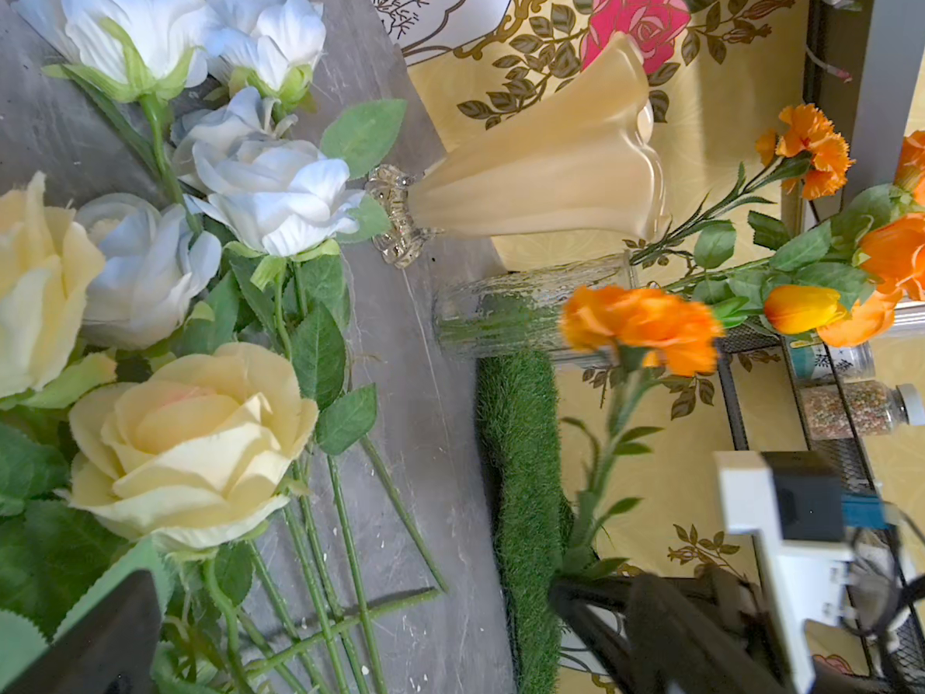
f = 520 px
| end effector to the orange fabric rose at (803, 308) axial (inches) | 10.5 |
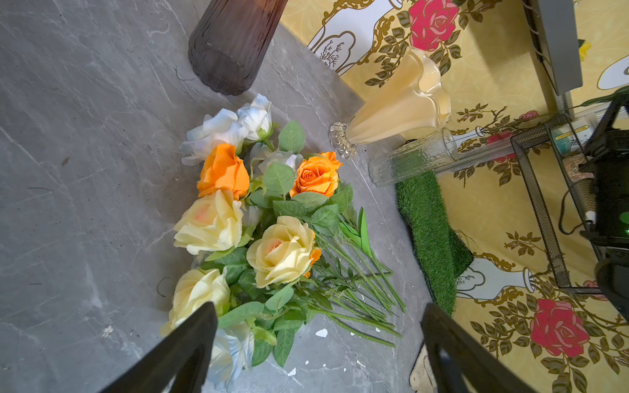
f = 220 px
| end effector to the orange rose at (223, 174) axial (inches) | 6.8 |
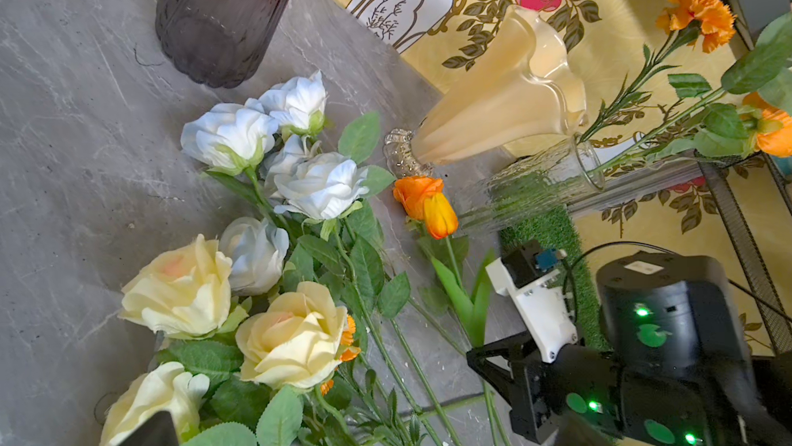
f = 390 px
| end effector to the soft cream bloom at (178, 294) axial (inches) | 5.0 |
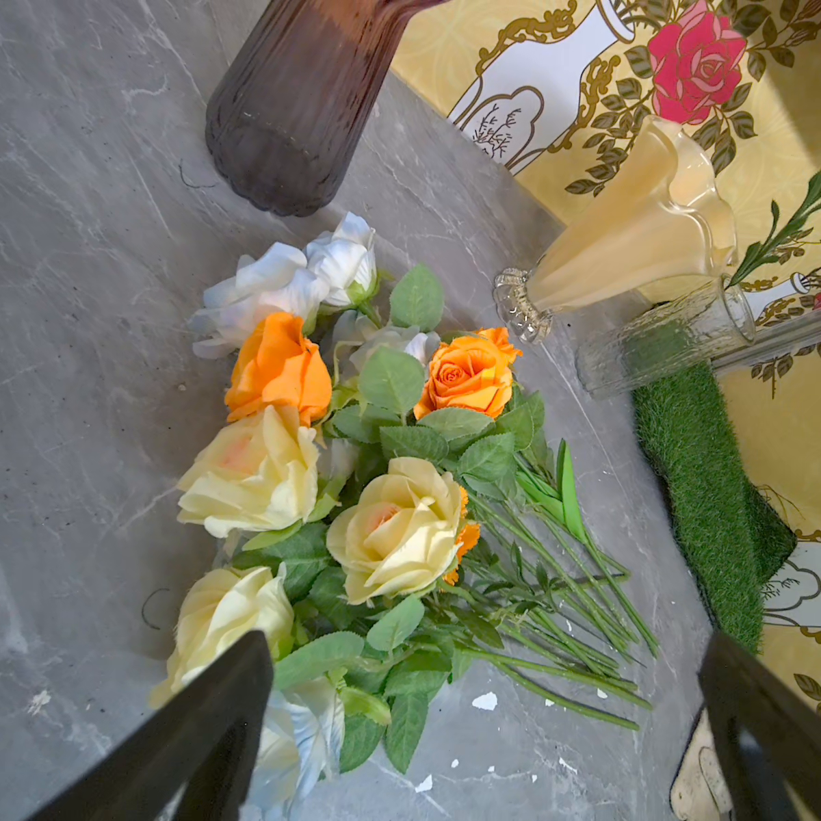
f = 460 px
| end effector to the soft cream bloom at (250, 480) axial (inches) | 4.8 |
